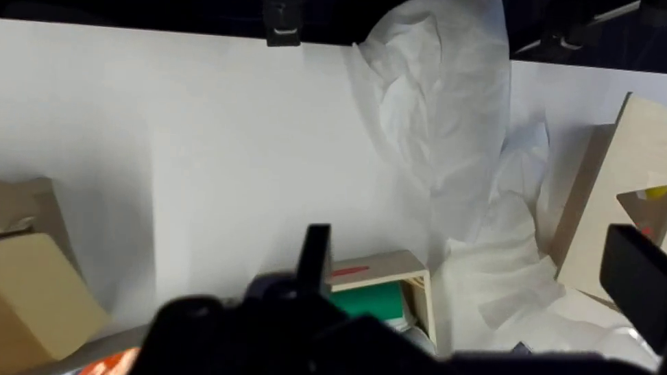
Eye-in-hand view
Of the lid at (641, 151) and pixel (236, 146), which sits deeper in the scene?

Pixel (236, 146).

What is the distance between the camera and pixel (265, 175)?

16.3 inches.

Pixel (188, 248) or pixel (654, 132): which one is nearer the camera?

Pixel (654, 132).

Calculate the distance from pixel (265, 175) to pixel (282, 197).

0.9 inches.

